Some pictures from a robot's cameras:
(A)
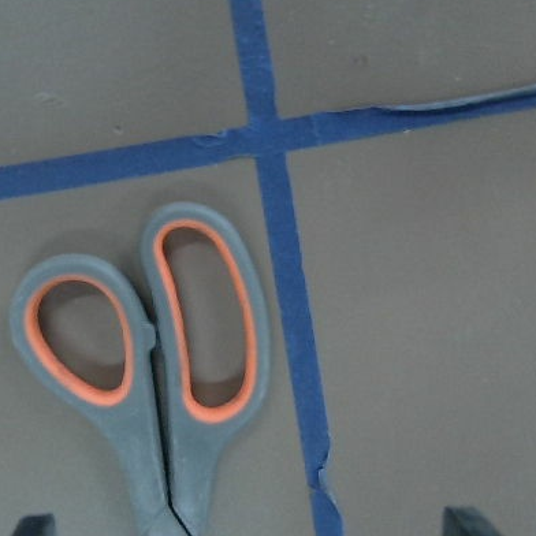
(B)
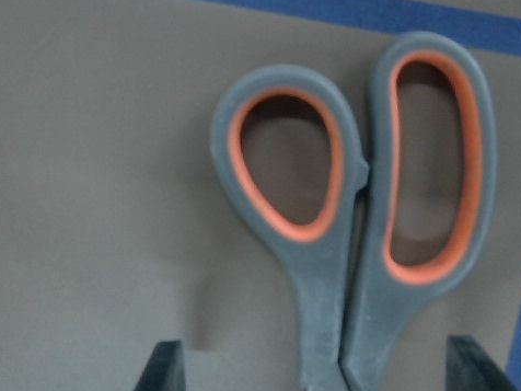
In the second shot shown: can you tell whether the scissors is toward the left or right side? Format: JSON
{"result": "right"}
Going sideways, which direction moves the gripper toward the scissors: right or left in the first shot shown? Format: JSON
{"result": "left"}
